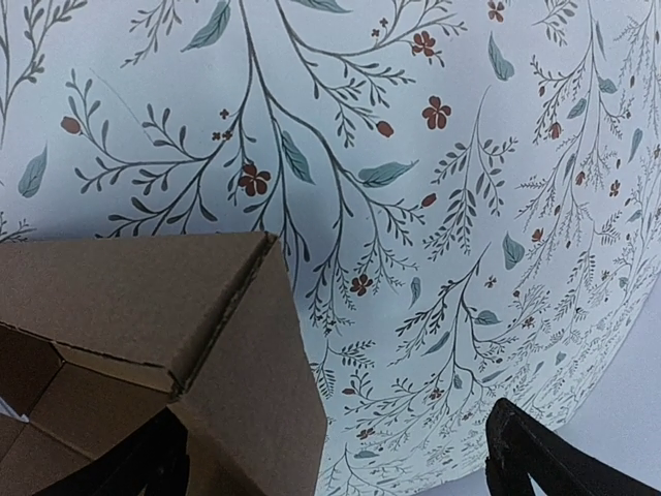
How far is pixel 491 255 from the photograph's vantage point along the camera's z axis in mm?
223

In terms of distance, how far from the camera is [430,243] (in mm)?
204

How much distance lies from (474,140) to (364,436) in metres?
0.273

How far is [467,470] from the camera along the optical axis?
1.522 feet

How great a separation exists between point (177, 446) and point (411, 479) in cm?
45.6

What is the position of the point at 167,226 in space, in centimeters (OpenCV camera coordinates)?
(-8.0, -0.9, 15.8)

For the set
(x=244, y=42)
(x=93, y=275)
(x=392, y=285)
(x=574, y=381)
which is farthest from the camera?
(x=574, y=381)

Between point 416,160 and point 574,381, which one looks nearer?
point 416,160

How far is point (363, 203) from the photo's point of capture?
0.179 metres

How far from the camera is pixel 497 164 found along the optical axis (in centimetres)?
18.8

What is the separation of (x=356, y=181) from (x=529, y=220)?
0.133 meters

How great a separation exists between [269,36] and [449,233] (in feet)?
0.481

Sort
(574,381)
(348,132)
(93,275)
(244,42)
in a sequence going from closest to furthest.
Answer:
(93,275) < (244,42) < (348,132) < (574,381)

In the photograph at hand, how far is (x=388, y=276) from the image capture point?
0.207 metres

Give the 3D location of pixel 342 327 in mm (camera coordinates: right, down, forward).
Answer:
(7, 51, 219)

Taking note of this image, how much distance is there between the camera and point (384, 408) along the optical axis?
11.15 inches

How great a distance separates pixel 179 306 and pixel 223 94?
0.101 m

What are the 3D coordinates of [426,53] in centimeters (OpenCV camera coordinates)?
(4.5, -9.2, 14.7)

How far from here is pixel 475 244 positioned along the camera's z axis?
0.703 ft

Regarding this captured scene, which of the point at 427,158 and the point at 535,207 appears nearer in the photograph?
the point at 427,158

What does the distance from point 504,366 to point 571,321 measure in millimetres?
93

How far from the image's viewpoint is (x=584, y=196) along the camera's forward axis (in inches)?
8.79
